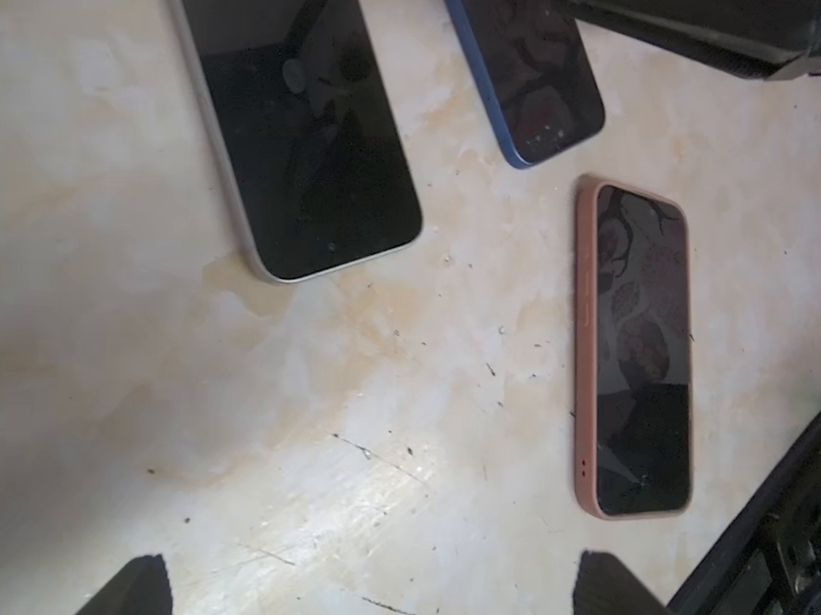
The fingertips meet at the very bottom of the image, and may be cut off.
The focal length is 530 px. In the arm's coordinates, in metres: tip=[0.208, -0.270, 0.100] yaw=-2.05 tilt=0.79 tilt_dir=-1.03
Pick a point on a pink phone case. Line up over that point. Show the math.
Pink phone case: pixel (635, 353)
Where the gripper would land: (238, 499)
Offset right in the image: about 0.194 m
Offset up in the image: about 0.049 m
Image right, in the arm's axes = (cos(yaw), sin(yaw)) = (cos(-2.05), sin(-2.05)) = (-0.461, -0.887)
Image up, in the arm's axes = (-sin(yaw), cos(yaw)) = (0.887, -0.461)
Move = offset right * image right + offset up * image up = 0.194 * (-0.461, -0.887) + 0.049 * (0.887, -0.461) = (-0.046, -0.195) m
Goal = tip + move = (0.208, -0.270) + (-0.046, -0.195) = (0.162, -0.465) m
Length of the move = sqrt((-0.046)^2 + (-0.195)^2) = 0.200 m
Lined up before the move (within 0.02 m)? 0.200 >= 0.02, so no
